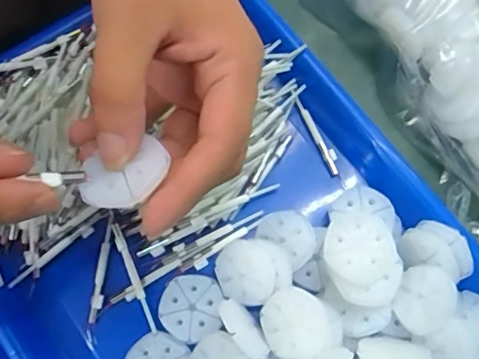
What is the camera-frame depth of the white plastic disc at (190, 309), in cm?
31.7
